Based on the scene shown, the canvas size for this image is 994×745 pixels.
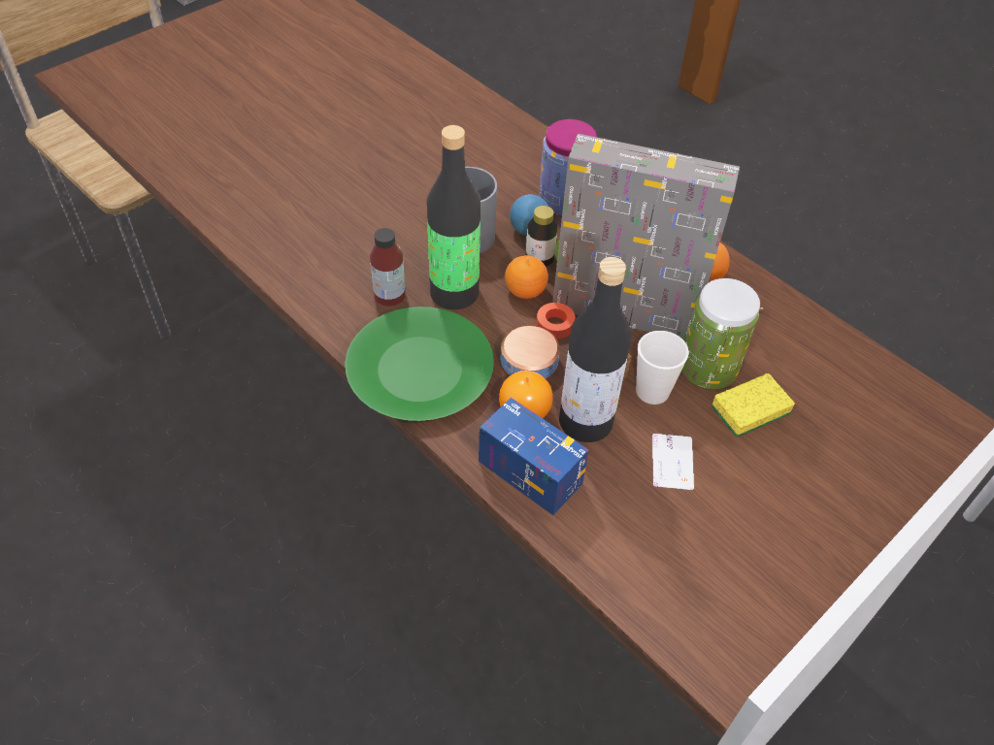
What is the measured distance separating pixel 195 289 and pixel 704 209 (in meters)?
1.754

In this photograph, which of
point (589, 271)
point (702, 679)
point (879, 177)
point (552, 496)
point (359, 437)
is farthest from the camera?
point (879, 177)

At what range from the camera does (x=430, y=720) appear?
187.1 centimetres

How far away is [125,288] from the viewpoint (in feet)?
8.484

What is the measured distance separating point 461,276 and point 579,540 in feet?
1.426

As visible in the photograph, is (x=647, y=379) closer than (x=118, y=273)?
Yes

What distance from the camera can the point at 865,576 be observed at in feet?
3.411

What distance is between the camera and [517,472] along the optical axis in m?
1.214

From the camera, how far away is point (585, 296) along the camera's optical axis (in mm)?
1408

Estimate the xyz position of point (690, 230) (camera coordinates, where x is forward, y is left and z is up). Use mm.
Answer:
(1257, -259, 190)

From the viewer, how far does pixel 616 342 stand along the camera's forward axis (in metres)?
1.147

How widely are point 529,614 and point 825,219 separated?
1.584m

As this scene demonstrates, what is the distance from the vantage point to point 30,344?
2450mm

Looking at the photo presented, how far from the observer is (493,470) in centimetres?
125.7

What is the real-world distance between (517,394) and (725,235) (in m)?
1.717

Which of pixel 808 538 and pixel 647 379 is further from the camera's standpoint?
pixel 647 379

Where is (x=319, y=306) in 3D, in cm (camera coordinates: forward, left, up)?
(144.1, 27.1, 10.2)
